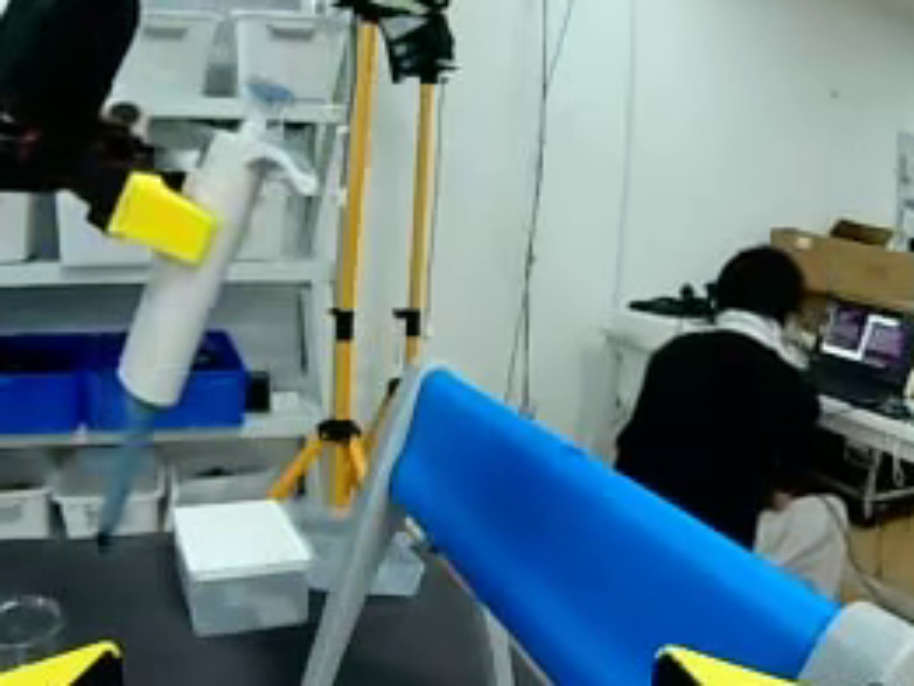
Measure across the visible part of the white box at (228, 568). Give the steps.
Actual size ~ 10.9 cm
Edge pixels: (178, 575), (311, 558)
Size in the image = sqrt((311 - 178)**2 + (575 - 558)**2) = 134 px
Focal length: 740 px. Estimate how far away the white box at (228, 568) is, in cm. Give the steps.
Depth = focal length * actual size / size in the image = 740 * 10.9 / 134 = 60.2 cm
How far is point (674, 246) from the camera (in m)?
2.89
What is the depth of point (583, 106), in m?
2.60
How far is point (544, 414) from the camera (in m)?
2.86
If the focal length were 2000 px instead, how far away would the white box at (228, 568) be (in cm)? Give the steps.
Depth = focal length * actual size / size in the image = 2000 * 10.9 / 134 = 162.7 cm
